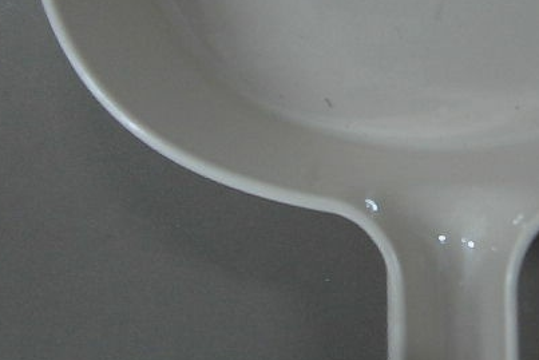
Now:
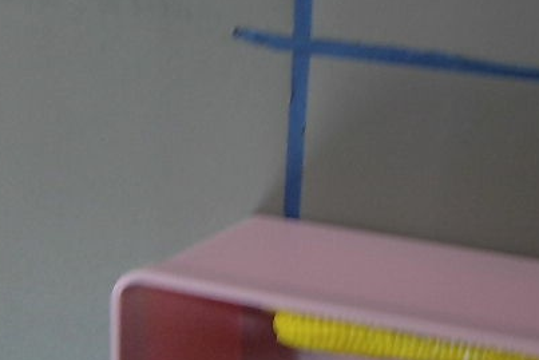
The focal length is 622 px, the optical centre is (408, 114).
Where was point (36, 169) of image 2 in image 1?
out of view
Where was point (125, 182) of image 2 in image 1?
out of view
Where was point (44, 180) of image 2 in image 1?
out of view
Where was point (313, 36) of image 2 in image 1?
out of view
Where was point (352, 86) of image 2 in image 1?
out of view
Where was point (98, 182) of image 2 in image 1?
out of view
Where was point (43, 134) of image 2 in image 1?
out of view
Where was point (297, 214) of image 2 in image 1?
out of view
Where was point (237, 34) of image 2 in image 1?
out of view
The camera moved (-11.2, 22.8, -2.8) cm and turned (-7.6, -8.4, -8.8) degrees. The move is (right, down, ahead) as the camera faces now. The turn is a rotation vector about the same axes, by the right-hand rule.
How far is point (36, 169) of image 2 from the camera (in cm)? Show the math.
In image 1: out of view, so can't triangulate
Depth ≈ 37.6 cm
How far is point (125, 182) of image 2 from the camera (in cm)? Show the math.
In image 1: out of view, so can't triangulate
Depth ≈ 36.5 cm
